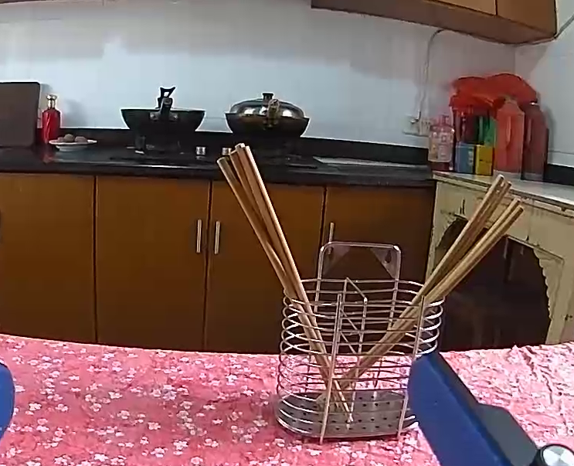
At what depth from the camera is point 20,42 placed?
1.727 metres

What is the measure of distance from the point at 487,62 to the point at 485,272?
112.9 cm

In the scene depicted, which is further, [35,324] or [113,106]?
[113,106]

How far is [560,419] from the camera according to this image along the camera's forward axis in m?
0.423

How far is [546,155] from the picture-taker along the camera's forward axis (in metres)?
1.943

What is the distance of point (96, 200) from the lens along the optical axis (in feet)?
4.608

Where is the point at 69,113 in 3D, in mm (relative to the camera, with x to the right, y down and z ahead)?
(-911, -510, 1832)

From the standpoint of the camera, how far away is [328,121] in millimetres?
2045

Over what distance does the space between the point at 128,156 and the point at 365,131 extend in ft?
3.466

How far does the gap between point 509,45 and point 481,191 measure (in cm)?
135.3

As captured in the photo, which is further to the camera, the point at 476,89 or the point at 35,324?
the point at 476,89

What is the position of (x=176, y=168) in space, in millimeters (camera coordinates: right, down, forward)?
(-338, -198, 1433)

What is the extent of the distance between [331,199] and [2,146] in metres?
1.354

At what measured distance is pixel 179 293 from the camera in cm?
152.1

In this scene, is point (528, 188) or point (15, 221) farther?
point (15, 221)

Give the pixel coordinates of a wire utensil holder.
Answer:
(351, 360)

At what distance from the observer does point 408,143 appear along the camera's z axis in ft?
6.997

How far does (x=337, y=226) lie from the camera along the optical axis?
156.7 centimetres
